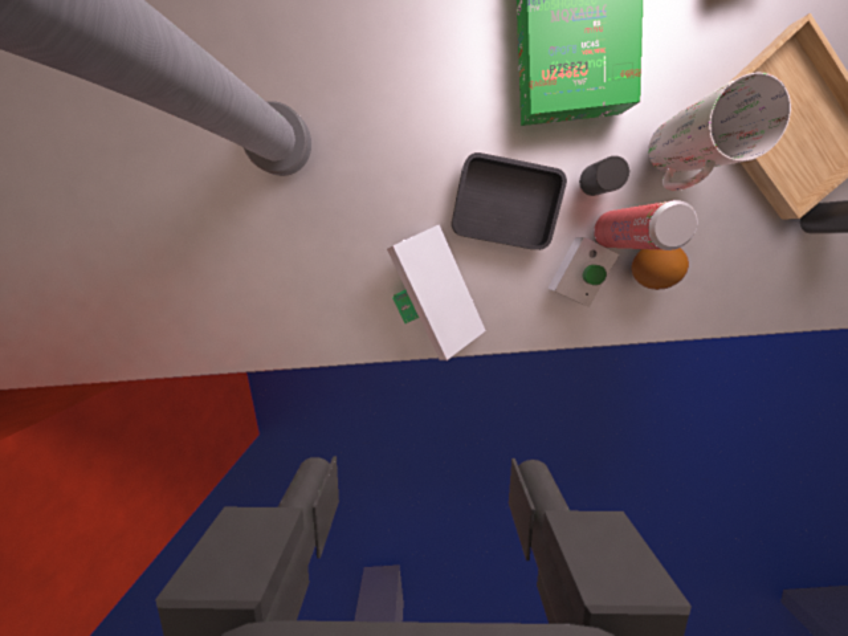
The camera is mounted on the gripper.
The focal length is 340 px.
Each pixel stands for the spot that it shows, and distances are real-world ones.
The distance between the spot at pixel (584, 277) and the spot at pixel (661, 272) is 9.4 centimeters.
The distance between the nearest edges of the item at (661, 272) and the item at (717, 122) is 6.8 centimeters.
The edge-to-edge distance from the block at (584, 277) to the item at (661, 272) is 2.4 centimeters.
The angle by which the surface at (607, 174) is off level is 0°.
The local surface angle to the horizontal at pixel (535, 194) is 0°.
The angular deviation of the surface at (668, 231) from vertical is 90°.
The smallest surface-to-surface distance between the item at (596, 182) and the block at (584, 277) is 6.0 centimeters.
